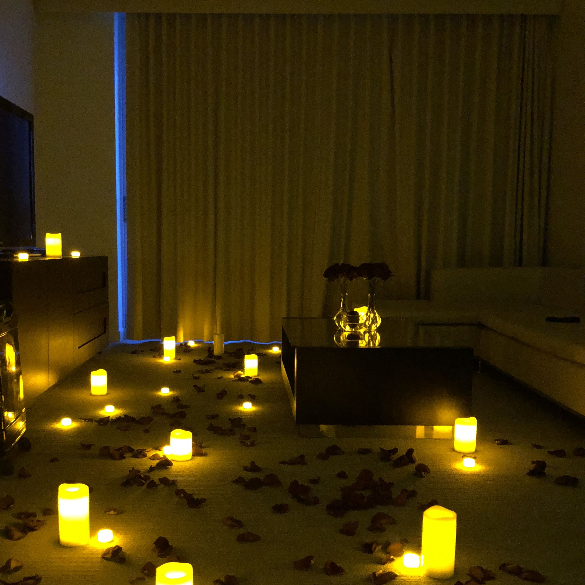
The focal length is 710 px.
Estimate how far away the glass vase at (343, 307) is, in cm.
329.3
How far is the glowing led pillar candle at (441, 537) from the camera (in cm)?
164.7
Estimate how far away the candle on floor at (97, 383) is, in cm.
365.4
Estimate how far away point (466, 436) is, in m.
2.654
